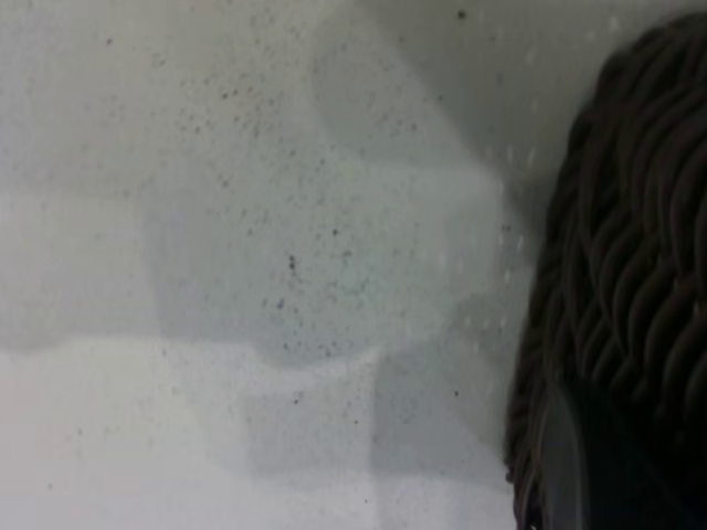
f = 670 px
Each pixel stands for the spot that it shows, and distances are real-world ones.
direct distance pixel [439, 403]–pixel [223, 416]: 0.057 meters
farther item, pixel [143, 178] vs pixel [101, 391]: pixel [101, 391]
pixel [439, 403] distance from lens: 0.180 meters
depth to pixel [417, 82]: 0.130 meters
depth to pixel [223, 416]: 0.162 meters
pixel [453, 372] camera depth: 0.176 meters
